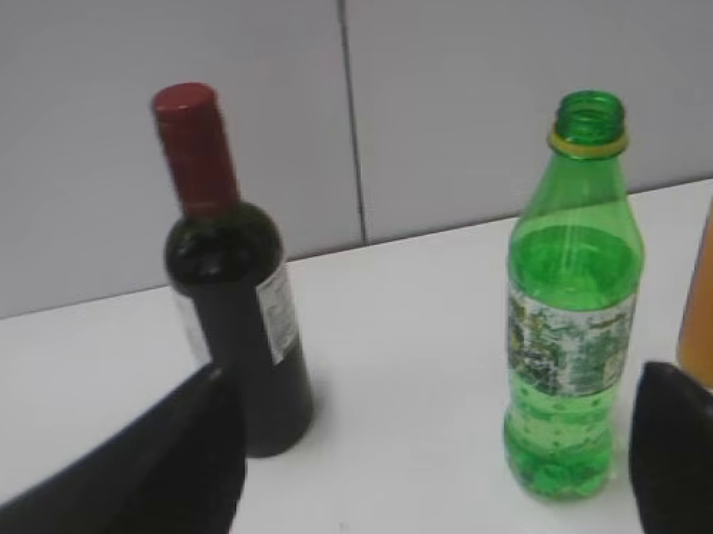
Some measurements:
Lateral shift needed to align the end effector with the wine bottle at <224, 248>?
left: 0.094 metres
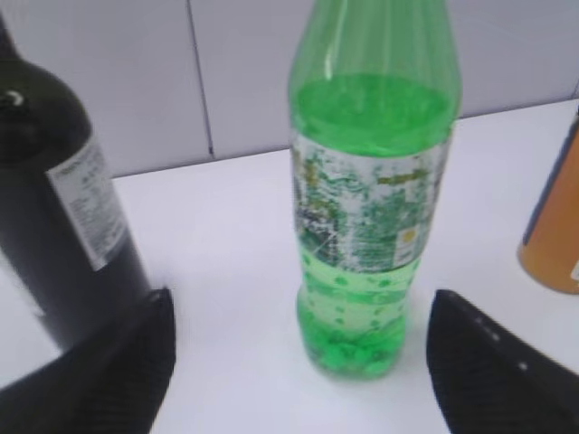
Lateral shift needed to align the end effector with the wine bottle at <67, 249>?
left: 0.095 metres
